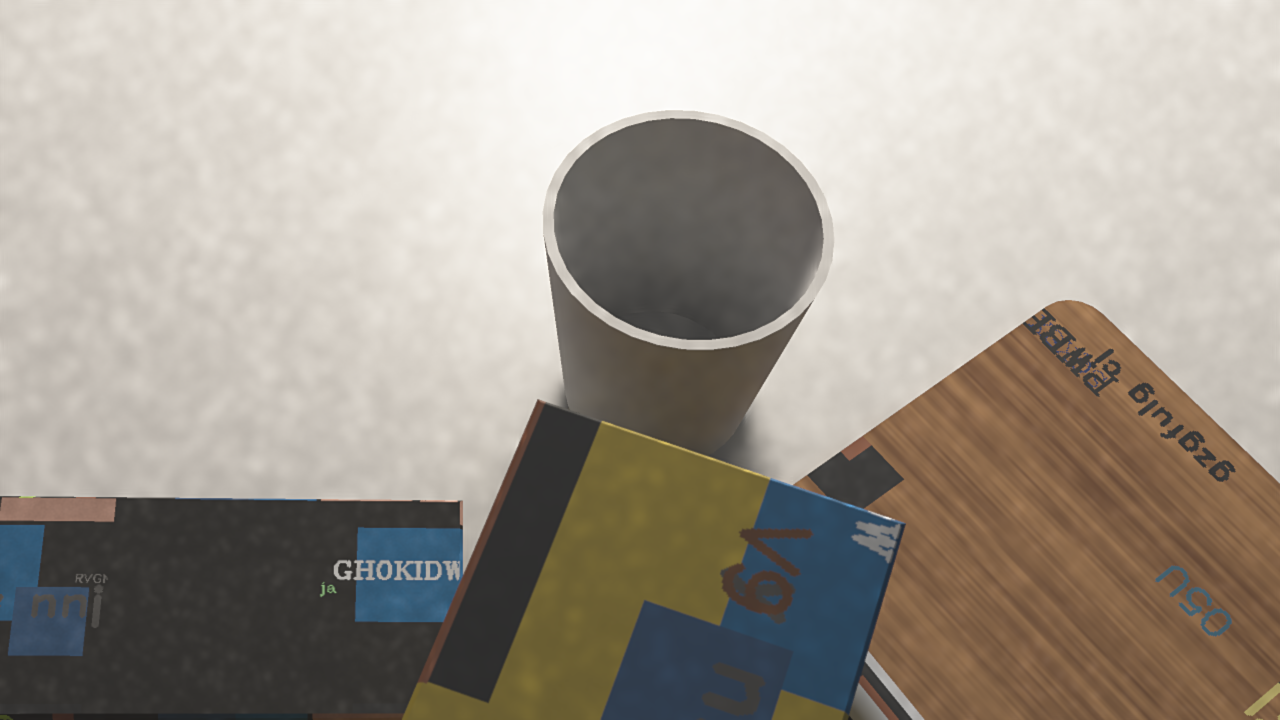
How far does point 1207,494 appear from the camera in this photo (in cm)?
66.2

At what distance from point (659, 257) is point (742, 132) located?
0.06 metres

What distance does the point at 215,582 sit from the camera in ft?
1.74

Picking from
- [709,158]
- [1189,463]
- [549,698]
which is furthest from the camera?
[1189,463]

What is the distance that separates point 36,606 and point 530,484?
0.24m

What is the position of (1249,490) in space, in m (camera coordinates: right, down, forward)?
(0.188, 0.040, 0.664)

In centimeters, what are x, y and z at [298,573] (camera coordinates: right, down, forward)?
(-8.4, 5.3, 53.2)

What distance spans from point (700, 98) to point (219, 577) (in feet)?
0.90

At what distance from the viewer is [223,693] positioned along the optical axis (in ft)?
1.69

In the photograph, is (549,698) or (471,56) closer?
(549,698)

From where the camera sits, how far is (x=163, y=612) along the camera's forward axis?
0.52m

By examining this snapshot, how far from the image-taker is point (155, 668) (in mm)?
516

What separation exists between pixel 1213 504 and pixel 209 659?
1.031 ft

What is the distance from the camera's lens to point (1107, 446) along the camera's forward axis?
66.7 cm

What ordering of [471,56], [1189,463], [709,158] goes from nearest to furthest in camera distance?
[709,158] < [1189,463] < [471,56]

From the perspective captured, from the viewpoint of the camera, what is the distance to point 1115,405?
67.5cm

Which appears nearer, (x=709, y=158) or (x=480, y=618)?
(x=480, y=618)

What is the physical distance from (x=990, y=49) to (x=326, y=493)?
286mm

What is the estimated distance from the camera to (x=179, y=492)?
2.064ft

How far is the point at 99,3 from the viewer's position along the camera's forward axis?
0.72 meters

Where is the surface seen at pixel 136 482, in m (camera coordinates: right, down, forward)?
(-0.147, 0.036, 0.629)

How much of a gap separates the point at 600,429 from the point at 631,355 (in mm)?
255

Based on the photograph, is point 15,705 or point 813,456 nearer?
point 15,705
